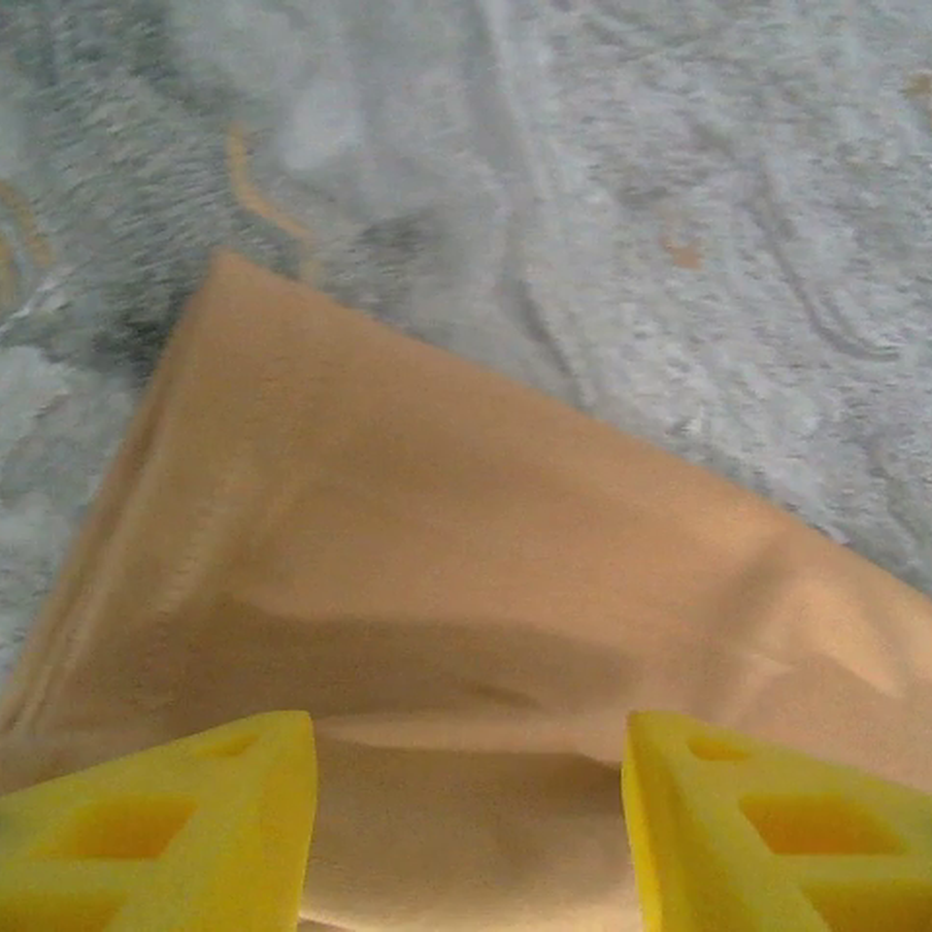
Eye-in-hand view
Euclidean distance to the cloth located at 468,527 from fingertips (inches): 1.8
